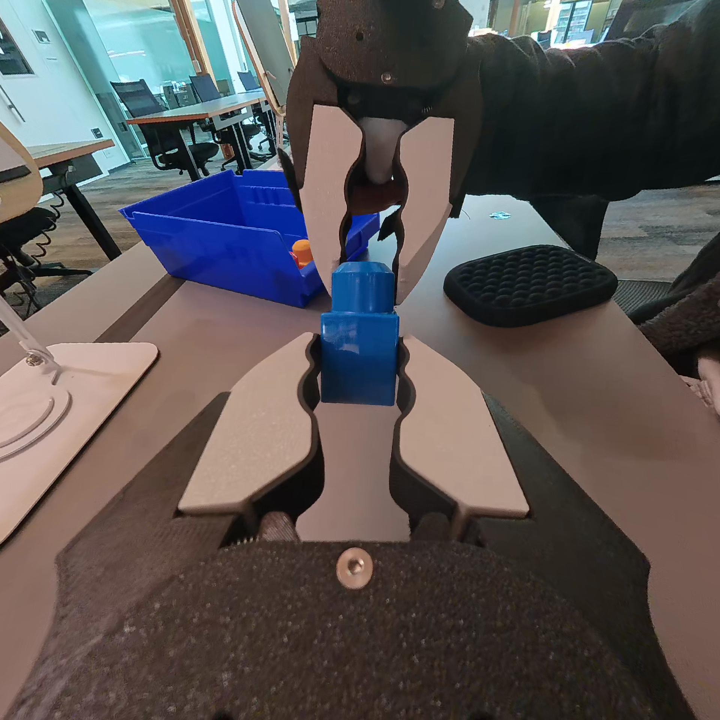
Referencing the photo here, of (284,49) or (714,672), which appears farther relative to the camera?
(284,49)

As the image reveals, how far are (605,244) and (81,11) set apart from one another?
267.14 inches

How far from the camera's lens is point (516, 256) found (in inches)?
15.26

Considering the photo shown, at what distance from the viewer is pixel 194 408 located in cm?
27.9

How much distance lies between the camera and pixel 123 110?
4749 millimetres

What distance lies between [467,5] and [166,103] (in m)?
4.603

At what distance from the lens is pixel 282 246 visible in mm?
312

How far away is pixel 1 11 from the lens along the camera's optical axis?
11.493ft

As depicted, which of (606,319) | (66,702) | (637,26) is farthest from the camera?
(637,26)

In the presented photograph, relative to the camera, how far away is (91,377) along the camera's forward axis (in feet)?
1.041

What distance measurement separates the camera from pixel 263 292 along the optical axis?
0.394m

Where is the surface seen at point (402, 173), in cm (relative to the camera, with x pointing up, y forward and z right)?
(9.3, 15.1, 2.1)

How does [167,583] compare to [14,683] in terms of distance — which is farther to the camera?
[14,683]

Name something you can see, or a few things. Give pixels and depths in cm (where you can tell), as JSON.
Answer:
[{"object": "orange block", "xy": [302, 249]}, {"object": "grey table", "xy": [545, 409], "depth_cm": 24.6}, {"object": "blue bin", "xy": [218, 241], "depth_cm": 35.6}, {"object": "blue two-stud block", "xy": [358, 362], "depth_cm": 12.3}]

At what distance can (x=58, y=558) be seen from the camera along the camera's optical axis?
0.196 m

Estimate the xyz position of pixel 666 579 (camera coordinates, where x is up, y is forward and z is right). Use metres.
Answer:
(-0.119, 0.163, 0.166)

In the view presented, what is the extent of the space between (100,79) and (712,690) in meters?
7.214

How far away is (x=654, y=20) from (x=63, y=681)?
4.484 ft
